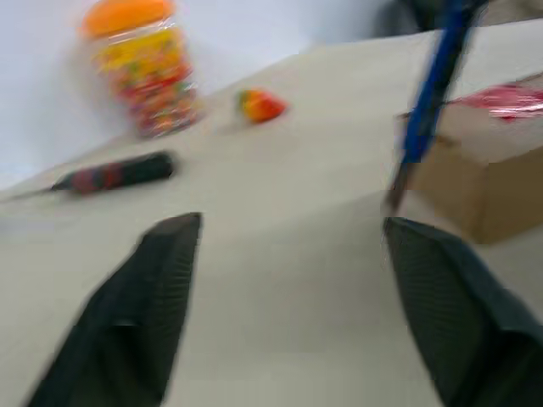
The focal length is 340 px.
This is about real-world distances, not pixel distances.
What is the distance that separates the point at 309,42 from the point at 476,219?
791 millimetres

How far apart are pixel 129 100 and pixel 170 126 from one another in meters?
0.076

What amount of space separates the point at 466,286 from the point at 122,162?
0.414 metres

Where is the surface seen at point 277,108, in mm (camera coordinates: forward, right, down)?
(502, 9, -144)

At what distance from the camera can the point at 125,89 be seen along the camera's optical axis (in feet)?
1.715

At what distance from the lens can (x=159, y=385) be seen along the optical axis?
6.9 cm

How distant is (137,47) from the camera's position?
0.497 m

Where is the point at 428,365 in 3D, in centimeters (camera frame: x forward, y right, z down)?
(7.6, 3.7, 3.7)

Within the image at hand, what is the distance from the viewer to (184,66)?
21.63 inches

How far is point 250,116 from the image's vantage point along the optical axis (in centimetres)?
50.2

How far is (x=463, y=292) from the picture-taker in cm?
6.4

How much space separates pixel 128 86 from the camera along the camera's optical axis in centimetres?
51.9

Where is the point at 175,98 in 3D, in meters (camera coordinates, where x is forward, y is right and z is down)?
(0.558, -0.161, -0.178)

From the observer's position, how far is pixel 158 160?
39.8cm

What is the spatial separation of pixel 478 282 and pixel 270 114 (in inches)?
18.23

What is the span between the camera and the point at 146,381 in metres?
0.067

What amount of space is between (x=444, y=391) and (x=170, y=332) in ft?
0.196
